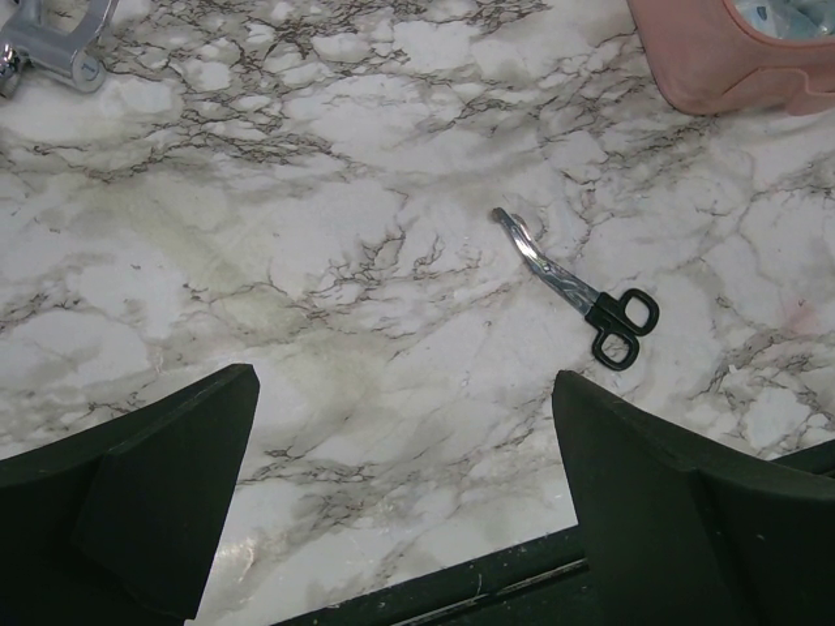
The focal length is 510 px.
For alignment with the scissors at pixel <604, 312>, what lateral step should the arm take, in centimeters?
13.9 centimeters right
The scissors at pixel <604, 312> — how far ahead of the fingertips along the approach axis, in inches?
6.2 inches
